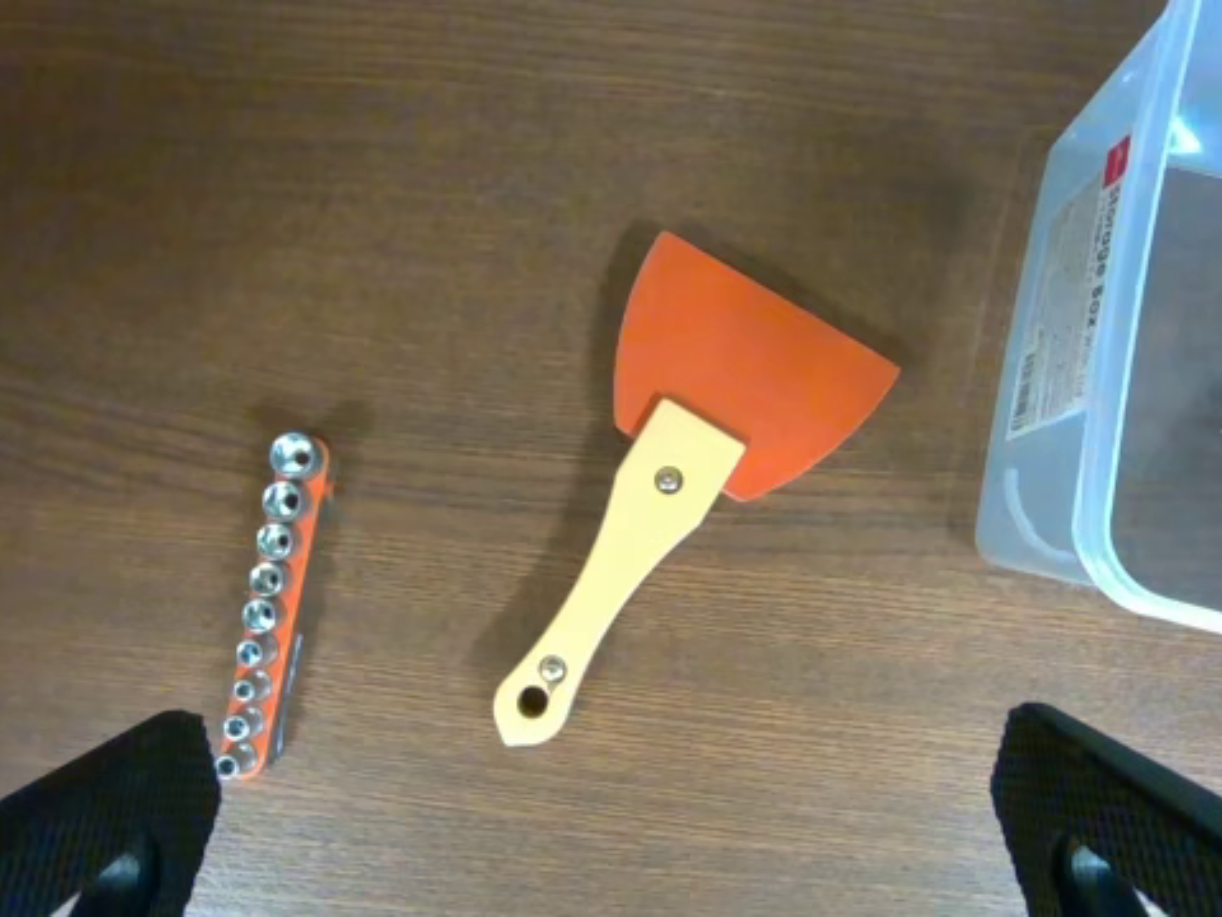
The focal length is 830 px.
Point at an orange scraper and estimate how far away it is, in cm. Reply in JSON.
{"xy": [747, 385], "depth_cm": 29.0}
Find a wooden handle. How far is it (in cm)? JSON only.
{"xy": [678, 462], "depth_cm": 28.5}
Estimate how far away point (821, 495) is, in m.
0.298
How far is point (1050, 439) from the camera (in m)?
0.243
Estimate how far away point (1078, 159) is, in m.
0.265
